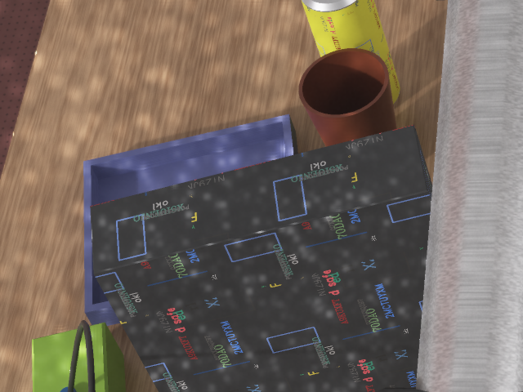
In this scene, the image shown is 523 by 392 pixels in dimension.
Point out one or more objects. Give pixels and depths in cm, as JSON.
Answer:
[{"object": "cup", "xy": [348, 92], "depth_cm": 144.8}]

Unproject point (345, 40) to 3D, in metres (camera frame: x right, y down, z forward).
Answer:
(0.064, -0.119, 1.432)

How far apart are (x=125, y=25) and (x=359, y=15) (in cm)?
30.1

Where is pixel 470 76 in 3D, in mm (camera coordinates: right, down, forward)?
(106, -61, 950)

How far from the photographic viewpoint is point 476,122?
93.5 centimetres

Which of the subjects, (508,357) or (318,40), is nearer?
(508,357)

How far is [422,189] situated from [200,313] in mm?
163

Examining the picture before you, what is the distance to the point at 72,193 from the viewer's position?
153.9cm

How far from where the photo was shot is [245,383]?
1.200 metres

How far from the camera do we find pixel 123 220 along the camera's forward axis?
112.0 centimetres

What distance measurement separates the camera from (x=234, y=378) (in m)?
1.195

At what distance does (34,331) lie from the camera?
4.784 ft

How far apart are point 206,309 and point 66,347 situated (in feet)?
0.873

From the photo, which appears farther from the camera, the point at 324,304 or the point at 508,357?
the point at 324,304

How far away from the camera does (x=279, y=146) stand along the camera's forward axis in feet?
4.948

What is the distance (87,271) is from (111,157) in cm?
11.5

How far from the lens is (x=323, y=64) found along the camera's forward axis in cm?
142.3

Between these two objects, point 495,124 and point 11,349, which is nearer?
point 495,124
